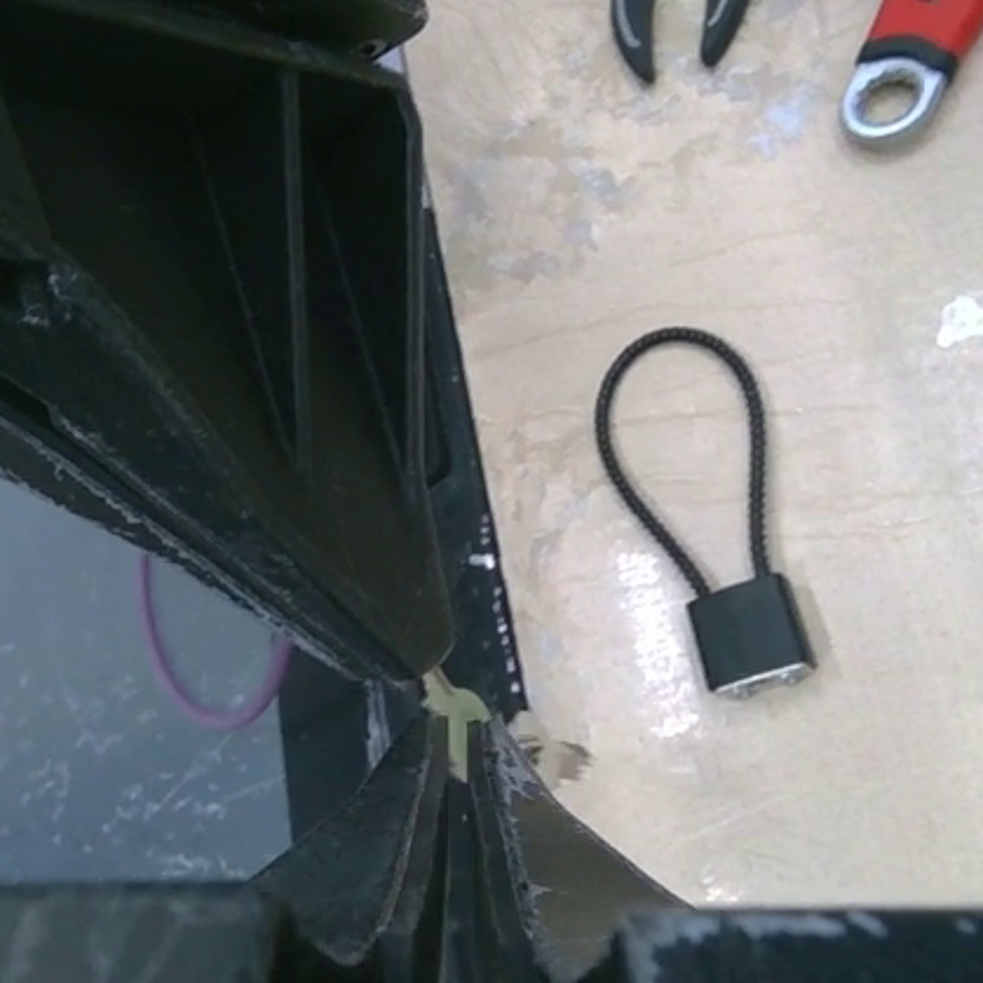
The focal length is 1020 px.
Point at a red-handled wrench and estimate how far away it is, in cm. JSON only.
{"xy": [911, 50], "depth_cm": 34.1}
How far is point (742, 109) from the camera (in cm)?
38.6
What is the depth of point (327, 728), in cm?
41.3
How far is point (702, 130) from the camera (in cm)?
39.3
